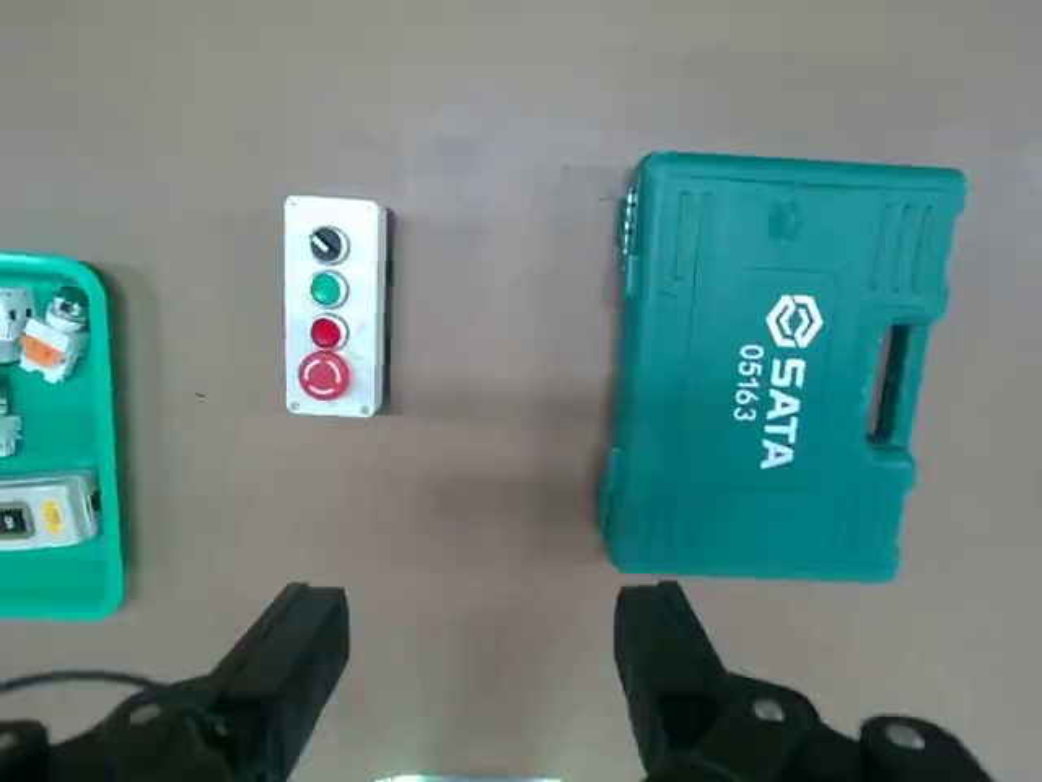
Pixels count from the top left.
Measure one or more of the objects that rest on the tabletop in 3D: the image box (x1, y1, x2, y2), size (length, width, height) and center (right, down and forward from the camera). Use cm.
1. teal plastic tool case: [599, 153, 965, 580], [33.3, 25.7, 7.3], [20.5, -1.5, 53.4] cm

